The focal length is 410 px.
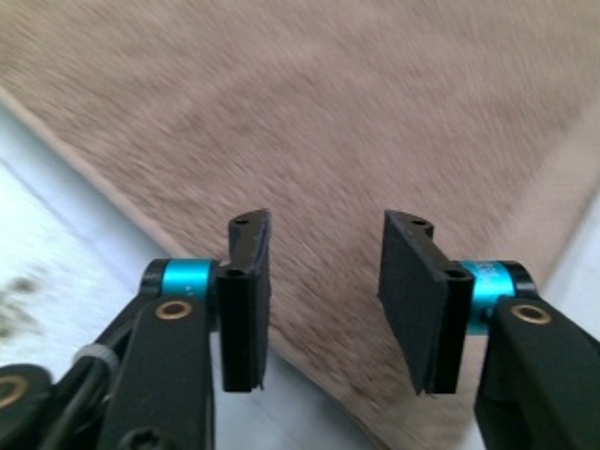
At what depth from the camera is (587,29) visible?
0.674ft

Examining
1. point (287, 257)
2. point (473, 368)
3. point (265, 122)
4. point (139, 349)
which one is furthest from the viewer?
point (265, 122)

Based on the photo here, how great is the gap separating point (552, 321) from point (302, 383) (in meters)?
0.062

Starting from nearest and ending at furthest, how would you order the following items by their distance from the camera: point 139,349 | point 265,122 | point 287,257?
point 139,349 < point 287,257 < point 265,122

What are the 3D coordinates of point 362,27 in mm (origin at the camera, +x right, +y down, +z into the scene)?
(29, -92, 189)

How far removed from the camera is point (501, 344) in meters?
0.067

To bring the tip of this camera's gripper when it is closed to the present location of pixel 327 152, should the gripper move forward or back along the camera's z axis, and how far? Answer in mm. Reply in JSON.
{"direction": "forward", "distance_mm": 37}

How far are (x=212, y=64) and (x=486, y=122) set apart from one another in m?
0.113

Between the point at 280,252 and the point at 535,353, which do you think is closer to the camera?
the point at 535,353

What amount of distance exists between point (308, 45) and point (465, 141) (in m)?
0.079

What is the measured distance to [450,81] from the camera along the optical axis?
0.176 m

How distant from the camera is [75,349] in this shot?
107mm

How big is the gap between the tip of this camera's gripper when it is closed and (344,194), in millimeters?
33

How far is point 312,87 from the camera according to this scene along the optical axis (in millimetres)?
166

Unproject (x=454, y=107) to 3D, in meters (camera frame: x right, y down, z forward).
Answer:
(0.063, -0.048, 0.167)

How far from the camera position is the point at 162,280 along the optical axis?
0.079m

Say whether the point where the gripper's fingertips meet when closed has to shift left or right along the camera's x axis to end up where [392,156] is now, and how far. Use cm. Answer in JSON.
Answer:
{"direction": "right", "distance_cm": 2.7}

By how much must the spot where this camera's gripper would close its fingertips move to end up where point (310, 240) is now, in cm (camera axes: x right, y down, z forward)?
(-0.3, -0.1, 1.7)

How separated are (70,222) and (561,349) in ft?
0.435

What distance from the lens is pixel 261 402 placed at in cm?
10.4

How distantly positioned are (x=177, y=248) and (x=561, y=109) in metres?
0.164

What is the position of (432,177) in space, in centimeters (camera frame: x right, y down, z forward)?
(4.7, -1.7, 14.7)

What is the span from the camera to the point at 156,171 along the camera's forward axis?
13.9 cm

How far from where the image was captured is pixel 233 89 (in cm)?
16.0

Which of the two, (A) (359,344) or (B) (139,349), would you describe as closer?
(B) (139,349)

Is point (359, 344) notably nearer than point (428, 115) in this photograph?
Yes
